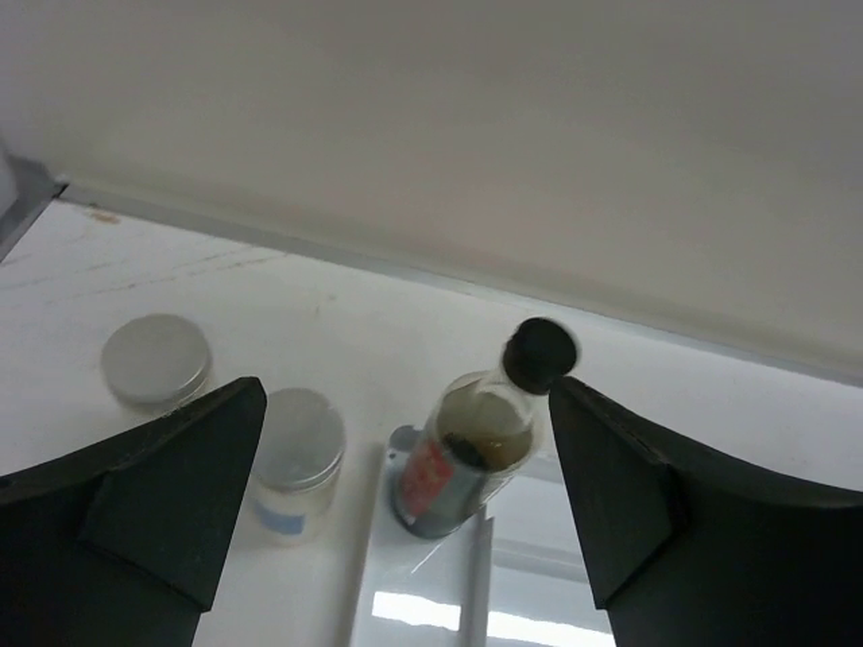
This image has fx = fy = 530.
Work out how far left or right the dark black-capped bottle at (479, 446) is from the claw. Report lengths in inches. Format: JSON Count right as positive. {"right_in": 1.4}
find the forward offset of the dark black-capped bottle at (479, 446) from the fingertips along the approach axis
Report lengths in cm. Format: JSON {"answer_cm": 5.3}
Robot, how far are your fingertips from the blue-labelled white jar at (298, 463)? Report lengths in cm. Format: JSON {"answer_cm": 15.9}
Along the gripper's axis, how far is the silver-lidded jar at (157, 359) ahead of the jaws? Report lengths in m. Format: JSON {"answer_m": 0.098}
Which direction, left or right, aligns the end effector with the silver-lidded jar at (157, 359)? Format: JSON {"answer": "left"}
